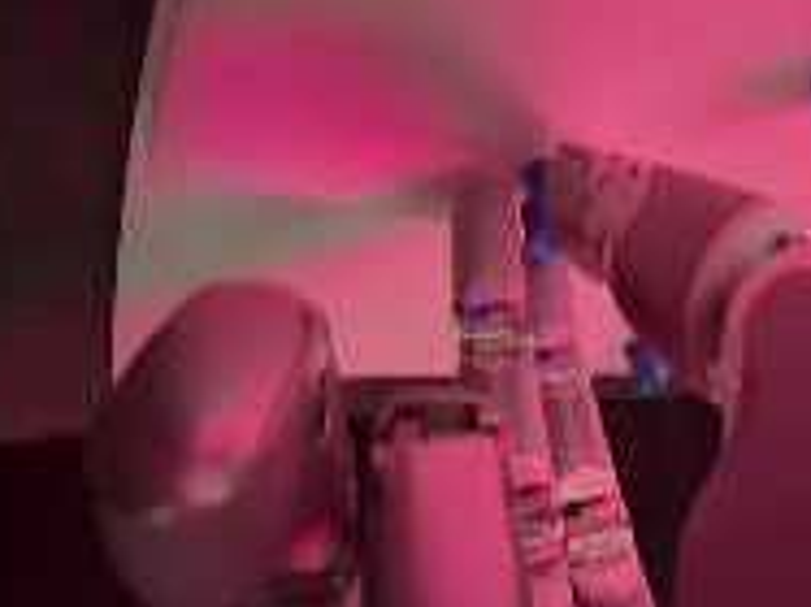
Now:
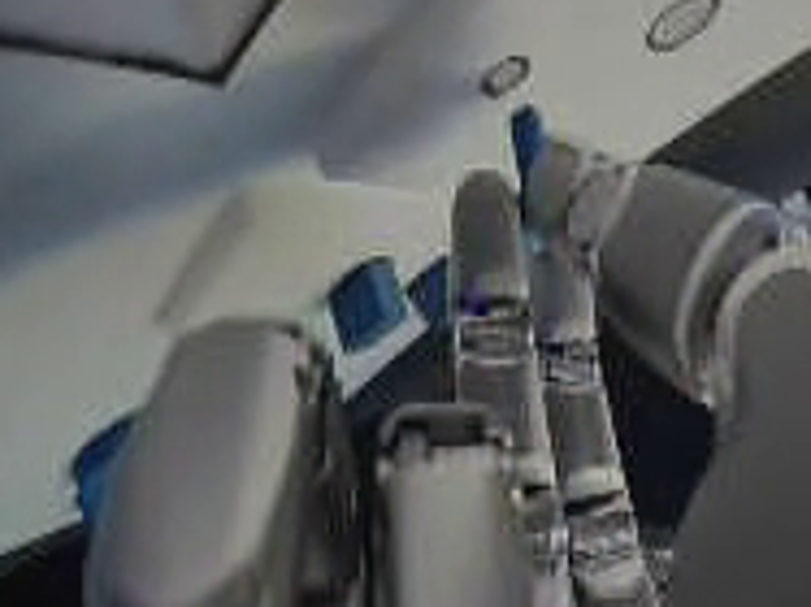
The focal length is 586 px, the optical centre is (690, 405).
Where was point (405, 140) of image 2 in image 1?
out of view
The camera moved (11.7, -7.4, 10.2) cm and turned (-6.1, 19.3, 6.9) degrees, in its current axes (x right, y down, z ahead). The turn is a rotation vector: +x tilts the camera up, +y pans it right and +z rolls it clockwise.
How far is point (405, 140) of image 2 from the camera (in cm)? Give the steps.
Match in image 1: out of view, so can't triangulate
Depth ≈ 12.6 cm
